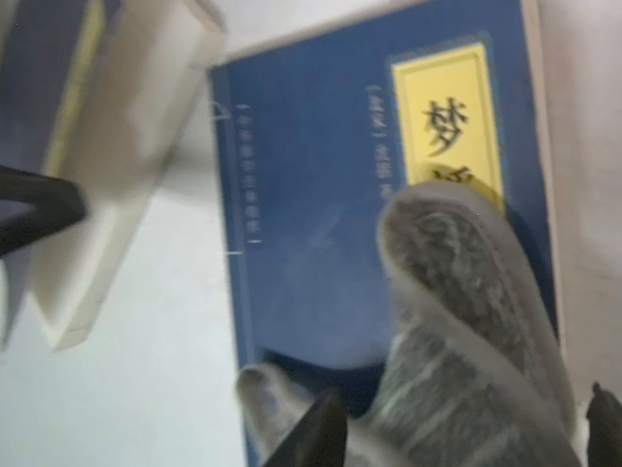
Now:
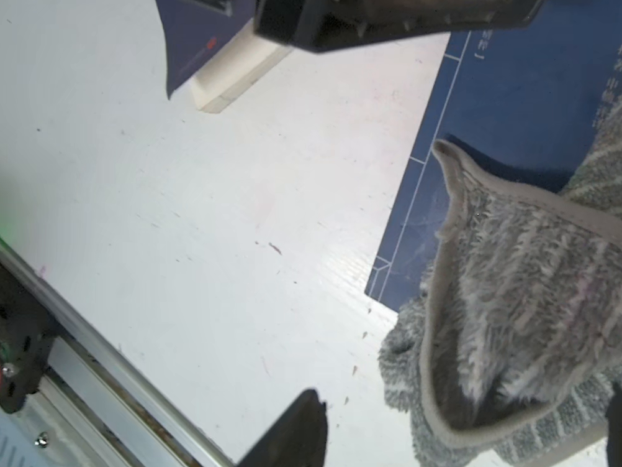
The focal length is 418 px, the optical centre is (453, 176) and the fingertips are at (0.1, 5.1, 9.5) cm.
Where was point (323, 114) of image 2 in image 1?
[167, 322]
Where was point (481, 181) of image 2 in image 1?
[293, 414]
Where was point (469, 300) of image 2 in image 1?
out of view
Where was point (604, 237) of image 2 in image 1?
out of view
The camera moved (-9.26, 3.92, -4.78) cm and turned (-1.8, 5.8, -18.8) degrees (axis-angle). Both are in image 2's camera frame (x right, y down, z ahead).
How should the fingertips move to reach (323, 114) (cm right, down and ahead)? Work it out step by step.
Same point in image 1: (167, 322)
Lens distortion: small
Without the rotation = (167, 322) rotated by (1.8, -5.8, 18.8) degrees = (70, 205)
Shift in x = 70 - 323 = -253 px
Pixels from centre = 70 - 453 = -383 px
Depth = (focal length * move right - pixels from centre * move ahead) / shift = (418 * (-9.26) - (-383) * (-4.78)) / (-253) = (-3870.68 - 1830.74) / (-253) = -5701.42 / (-253) = 22.5 cm
Right of the camera ~ -7.0 cm
Down from the camera ~ -3.1 cm
Offset = (right, down, depth) - fingertips = (-7.0, -3.1, 22.5) - (0.1, 5.1, 9.5) = (-7.1, -8.2, 13.0) cm
Between the fingers? no
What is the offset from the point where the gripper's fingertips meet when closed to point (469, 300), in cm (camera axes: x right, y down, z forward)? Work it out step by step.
Same point in image 1: out of view, so can't triangulate
Depth by eye ~ 14.9 cm
Right of the camera ~ 0.6 cm
Down from the camera ~ 4.1 cm
Offset = (right, down, depth) - fingertips = (0.6, 4.1, 14.9) - (0.1, 5.1, 9.5) = (0.5, -1.0, 5.4) cm
Between the fingers? no
